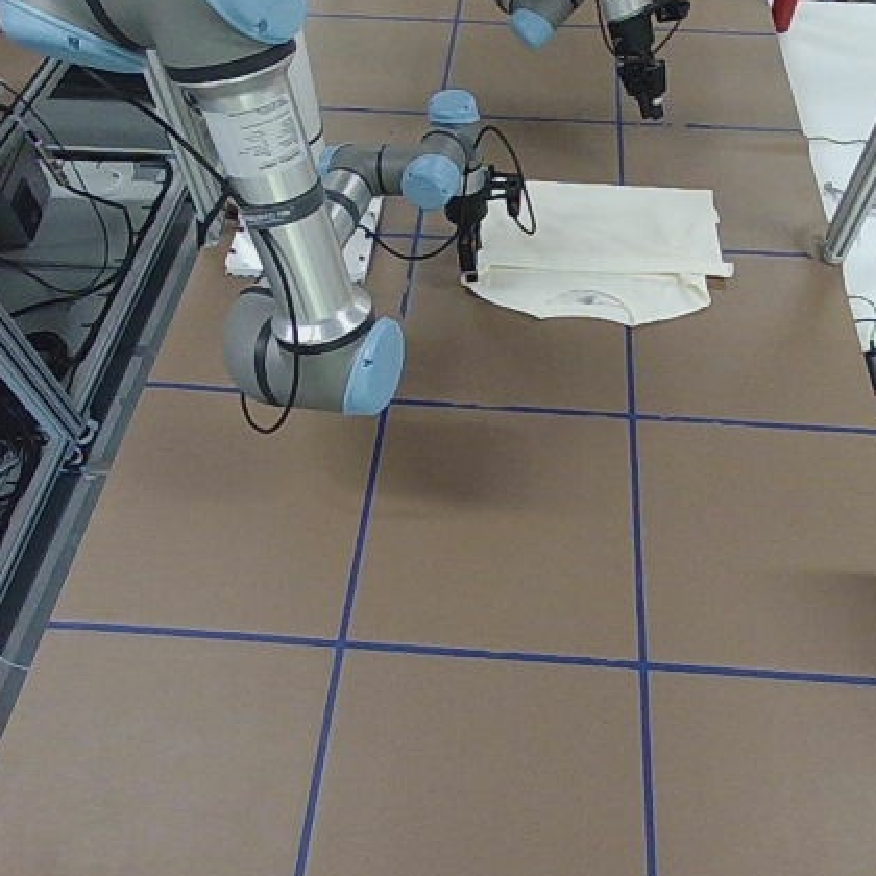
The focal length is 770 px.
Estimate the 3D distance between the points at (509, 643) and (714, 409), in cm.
51.3
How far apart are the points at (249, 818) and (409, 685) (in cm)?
23.7
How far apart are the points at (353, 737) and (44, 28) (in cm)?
80.7
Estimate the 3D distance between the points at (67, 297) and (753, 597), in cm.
222.9
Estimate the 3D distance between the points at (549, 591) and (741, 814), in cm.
35.1
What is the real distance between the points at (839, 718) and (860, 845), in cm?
14.2
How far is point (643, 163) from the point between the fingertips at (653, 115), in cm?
17.8
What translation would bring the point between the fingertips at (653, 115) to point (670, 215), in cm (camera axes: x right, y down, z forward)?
4.6, 17.1, 6.3
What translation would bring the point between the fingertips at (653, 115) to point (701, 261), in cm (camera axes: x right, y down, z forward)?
8.8, 27.7, -0.9
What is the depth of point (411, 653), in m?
1.015
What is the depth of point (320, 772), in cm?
93.1
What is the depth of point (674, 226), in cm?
150.3
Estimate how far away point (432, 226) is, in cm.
150.2
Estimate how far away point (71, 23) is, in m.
0.638
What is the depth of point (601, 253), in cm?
144.9
